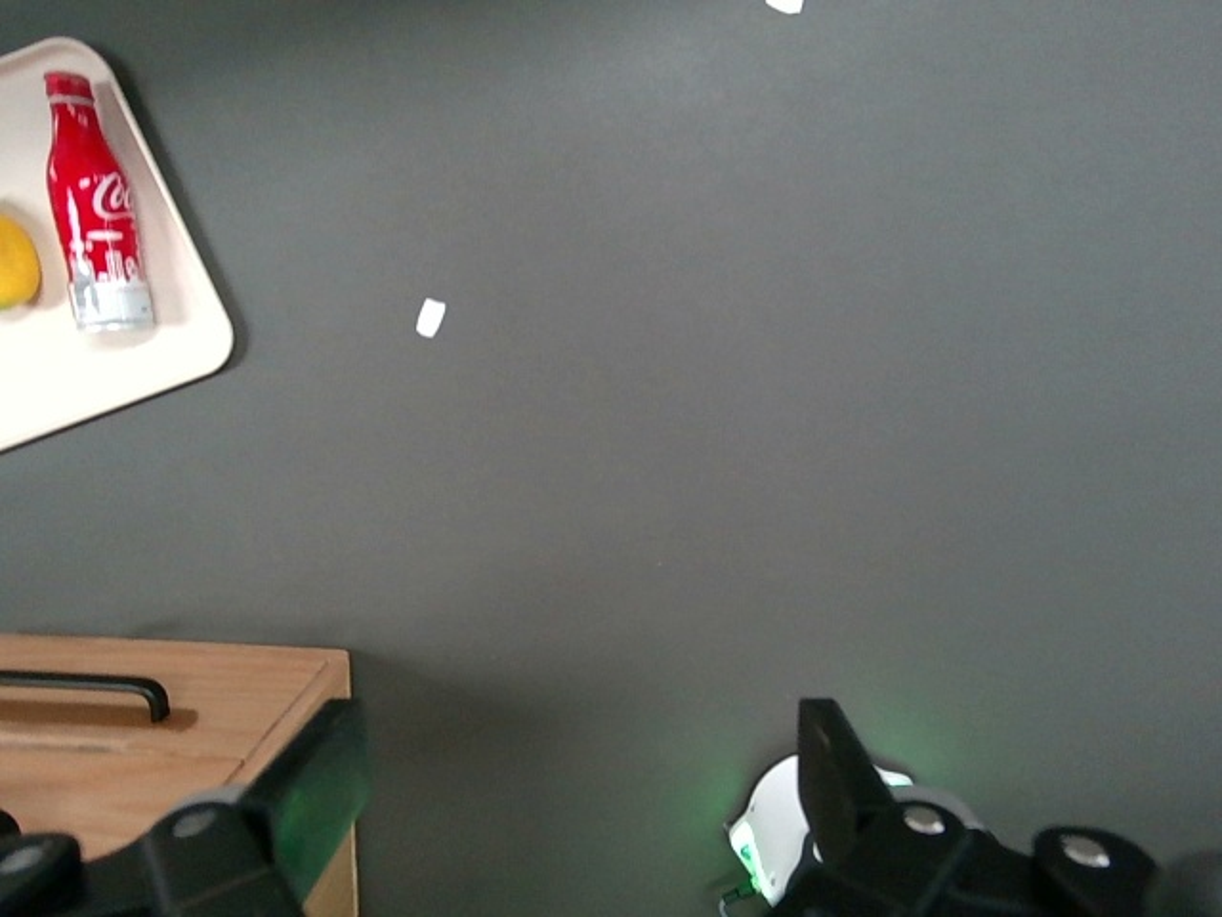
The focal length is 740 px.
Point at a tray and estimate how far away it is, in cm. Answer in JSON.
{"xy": [182, 346], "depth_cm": 61.9}
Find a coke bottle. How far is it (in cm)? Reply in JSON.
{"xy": [96, 199], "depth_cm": 55.8}
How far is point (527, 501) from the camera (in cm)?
66.0
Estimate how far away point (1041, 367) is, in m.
0.649
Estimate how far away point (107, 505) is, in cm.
64.8
